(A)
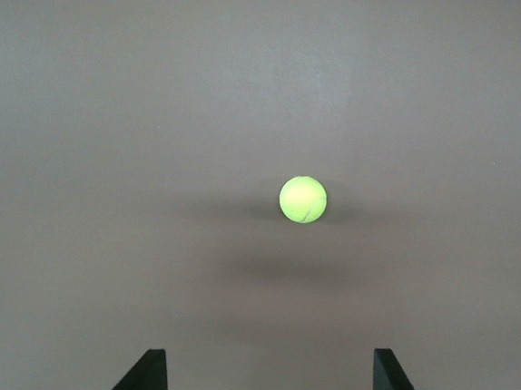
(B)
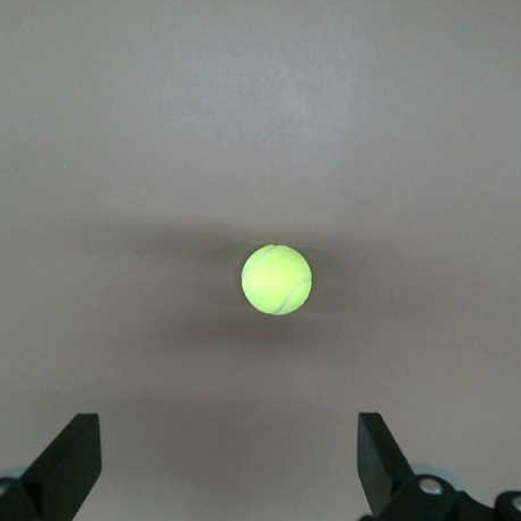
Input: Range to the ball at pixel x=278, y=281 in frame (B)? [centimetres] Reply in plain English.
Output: Roughly 39.6 cm from the viewpoint.
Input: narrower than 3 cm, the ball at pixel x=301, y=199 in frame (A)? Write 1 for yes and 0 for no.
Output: 0
